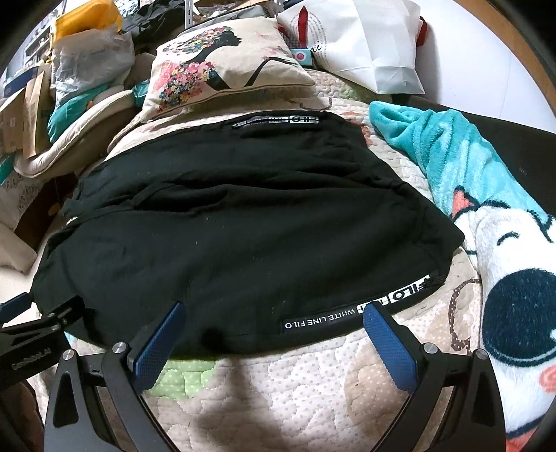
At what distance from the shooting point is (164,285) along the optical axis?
15.7 cm

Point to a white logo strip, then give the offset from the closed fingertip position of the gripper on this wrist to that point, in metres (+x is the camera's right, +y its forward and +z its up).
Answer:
(351, 309), offset (0.057, 0.019, -0.017)

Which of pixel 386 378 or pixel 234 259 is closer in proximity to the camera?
pixel 386 378

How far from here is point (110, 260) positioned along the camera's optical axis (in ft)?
0.552

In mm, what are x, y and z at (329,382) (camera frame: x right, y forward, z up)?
(37, 117, -96)

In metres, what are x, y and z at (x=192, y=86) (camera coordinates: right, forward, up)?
(-0.167, 0.328, 0.310)

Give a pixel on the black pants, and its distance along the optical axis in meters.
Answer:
(236,236), 0.185 meters

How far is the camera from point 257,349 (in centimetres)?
13.2

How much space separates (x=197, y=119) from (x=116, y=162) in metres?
0.198

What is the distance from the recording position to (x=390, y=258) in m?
0.167

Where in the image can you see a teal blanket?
[462, 163]

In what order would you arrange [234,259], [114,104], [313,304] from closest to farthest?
[313,304]
[234,259]
[114,104]

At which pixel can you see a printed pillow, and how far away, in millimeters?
(223, 66), 318 millimeters

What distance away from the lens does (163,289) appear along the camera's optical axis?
0.155 meters

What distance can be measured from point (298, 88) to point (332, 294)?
1.698 ft

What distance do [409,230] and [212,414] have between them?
0.223 meters

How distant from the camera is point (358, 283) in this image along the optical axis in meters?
0.158

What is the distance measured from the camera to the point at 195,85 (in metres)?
0.327

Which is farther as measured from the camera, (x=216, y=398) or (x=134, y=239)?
(x=134, y=239)

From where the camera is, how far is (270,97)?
1.400ft

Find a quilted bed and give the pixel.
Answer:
(278, 389)

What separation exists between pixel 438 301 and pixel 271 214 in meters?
0.176
